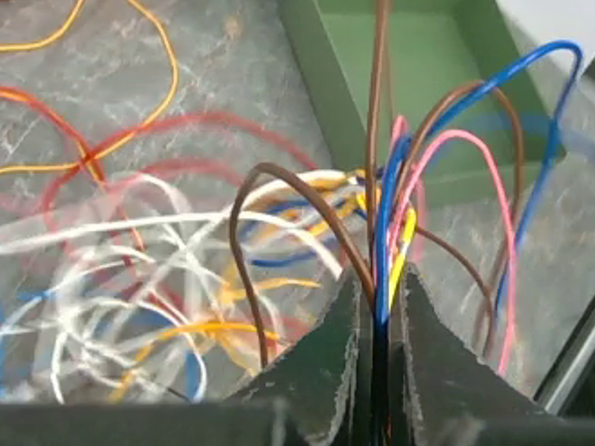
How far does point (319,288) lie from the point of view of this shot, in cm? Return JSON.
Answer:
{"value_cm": 49.6}
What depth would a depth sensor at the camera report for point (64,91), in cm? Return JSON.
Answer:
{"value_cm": 49.5}
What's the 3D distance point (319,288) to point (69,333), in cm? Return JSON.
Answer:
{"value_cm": 16.1}
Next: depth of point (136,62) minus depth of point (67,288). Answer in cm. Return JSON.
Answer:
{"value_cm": 8.4}
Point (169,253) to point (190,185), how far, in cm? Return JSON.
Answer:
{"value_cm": 5.6}
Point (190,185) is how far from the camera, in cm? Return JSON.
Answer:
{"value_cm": 49.8}
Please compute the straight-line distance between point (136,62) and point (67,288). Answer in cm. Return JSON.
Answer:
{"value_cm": 17.7}
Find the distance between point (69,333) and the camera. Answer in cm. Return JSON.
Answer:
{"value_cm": 43.0}
